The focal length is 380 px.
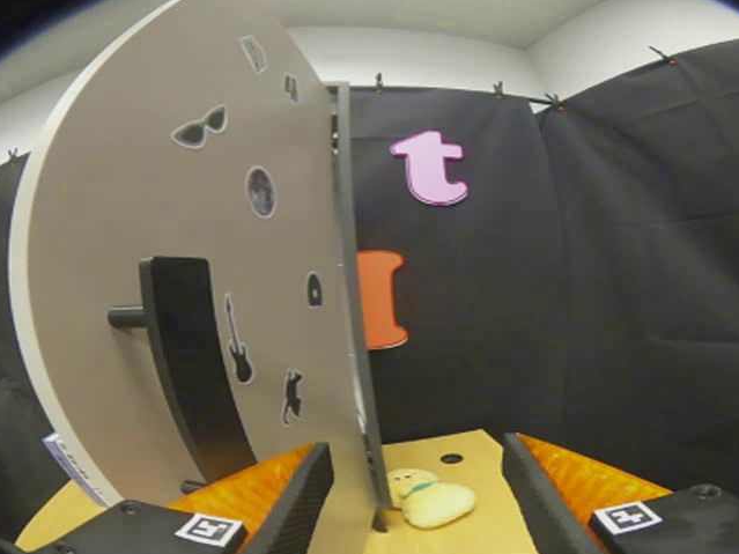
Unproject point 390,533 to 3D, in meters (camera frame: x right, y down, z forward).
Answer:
(0.022, 0.487, 0.494)

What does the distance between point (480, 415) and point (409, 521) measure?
49.3 centimetres

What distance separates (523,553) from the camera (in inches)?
15.22

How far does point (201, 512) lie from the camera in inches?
3.18

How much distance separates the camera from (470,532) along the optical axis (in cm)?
47.2

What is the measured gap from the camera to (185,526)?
66 millimetres

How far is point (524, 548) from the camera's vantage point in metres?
0.40

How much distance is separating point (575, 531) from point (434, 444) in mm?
863

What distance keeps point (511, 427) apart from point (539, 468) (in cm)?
101.1

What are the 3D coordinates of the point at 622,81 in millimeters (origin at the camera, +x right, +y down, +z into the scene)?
(688, -682, 766)

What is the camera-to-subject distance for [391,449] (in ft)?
2.68

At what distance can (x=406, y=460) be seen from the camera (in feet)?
2.47

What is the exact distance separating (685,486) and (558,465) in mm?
1026

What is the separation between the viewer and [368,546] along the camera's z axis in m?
0.46
